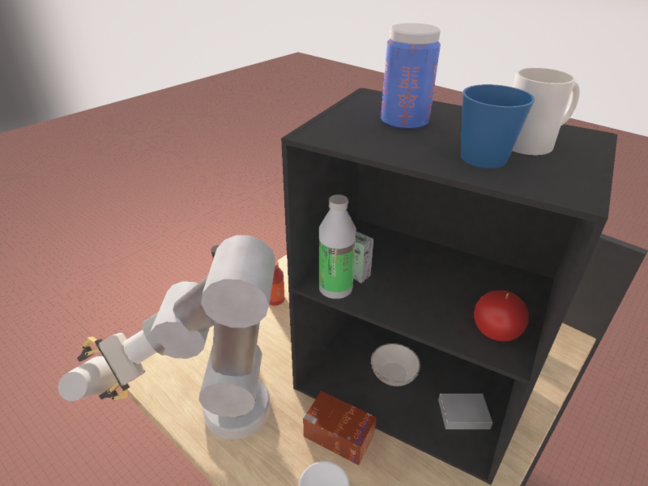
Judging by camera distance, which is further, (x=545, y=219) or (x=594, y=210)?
(x=545, y=219)

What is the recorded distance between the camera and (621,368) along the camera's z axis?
211.5cm

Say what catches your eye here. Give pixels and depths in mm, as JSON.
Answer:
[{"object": "bowl", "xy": [395, 364], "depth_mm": 1073}, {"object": "cup", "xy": [492, 123], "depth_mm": 569}, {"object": "box", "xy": [465, 411], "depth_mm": 951}]

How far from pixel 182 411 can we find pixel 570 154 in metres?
0.867

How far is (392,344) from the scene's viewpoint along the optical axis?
1.072m

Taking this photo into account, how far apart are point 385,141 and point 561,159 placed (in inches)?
9.47

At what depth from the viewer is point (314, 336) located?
1.029 m

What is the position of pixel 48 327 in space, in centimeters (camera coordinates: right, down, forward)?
(-135.3, 41.5, 228.8)

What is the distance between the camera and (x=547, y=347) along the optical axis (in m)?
0.645

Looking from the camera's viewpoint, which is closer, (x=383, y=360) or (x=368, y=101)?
(x=368, y=101)

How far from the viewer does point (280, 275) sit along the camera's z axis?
47.24 inches

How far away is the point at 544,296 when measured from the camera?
2.762 ft

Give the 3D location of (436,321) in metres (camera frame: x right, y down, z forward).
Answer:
(0.189, 0.133, 0.787)

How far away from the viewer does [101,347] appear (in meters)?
0.913

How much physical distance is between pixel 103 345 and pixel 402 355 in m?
0.635

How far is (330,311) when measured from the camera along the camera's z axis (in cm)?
106.9

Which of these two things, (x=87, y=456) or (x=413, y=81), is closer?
(x=413, y=81)

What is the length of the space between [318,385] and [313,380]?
20mm
